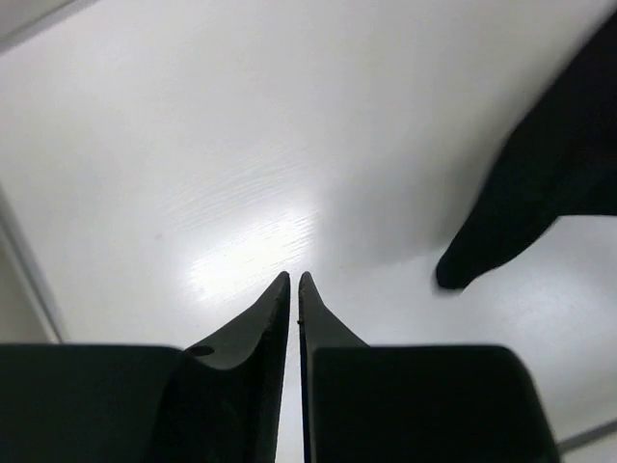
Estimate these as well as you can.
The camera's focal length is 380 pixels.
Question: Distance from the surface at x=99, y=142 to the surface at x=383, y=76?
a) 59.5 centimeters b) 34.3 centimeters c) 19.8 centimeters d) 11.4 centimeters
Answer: b) 34.3 centimeters

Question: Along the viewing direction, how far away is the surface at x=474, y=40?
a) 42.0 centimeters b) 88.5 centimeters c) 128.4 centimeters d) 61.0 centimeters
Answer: a) 42.0 centimeters

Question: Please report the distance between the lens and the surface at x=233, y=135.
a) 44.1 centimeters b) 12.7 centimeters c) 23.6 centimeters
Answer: a) 44.1 centimeters

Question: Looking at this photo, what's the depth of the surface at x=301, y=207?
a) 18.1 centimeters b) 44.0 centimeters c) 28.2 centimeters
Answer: b) 44.0 centimeters

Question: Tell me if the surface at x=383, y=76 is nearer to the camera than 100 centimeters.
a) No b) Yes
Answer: b) Yes

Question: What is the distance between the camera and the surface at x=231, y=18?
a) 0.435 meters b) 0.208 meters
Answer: a) 0.435 meters

